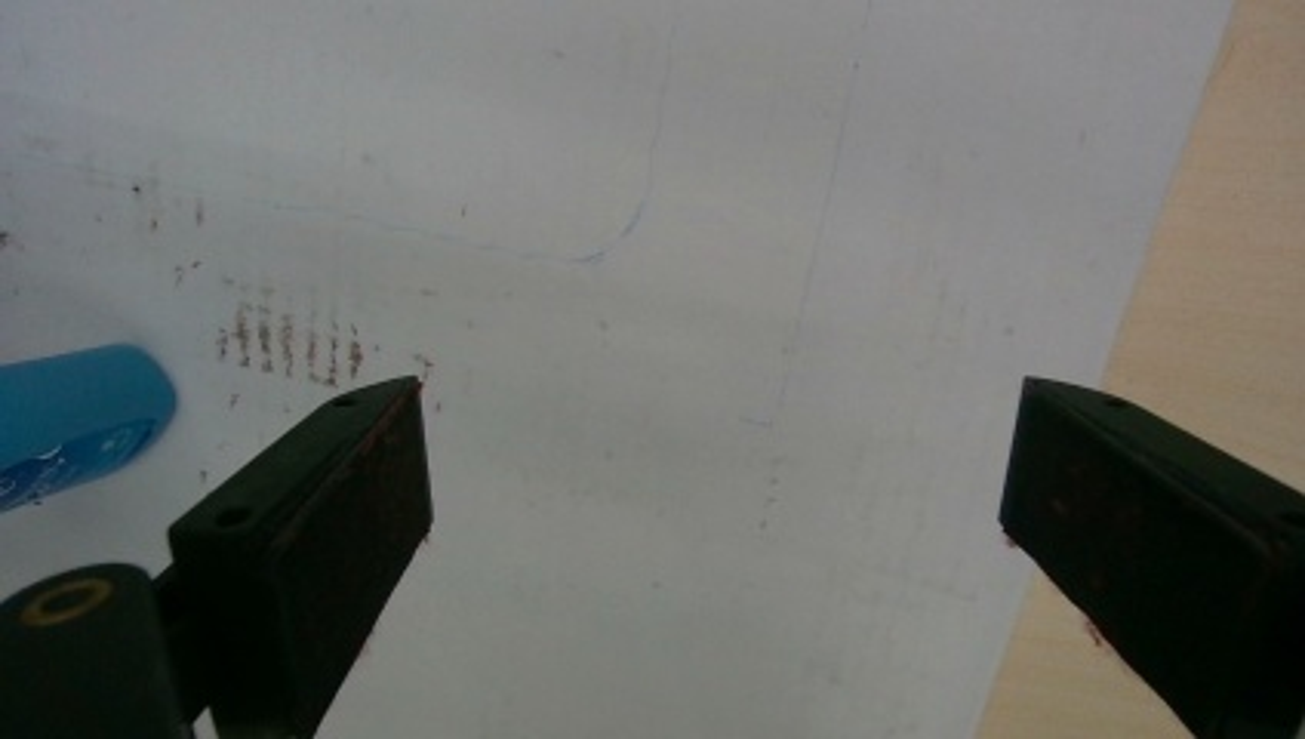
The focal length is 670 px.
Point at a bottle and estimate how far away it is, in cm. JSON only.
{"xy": [69, 417], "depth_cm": 28.1}
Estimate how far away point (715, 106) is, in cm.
26.7
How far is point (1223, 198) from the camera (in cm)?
25.8
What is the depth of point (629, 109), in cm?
27.1
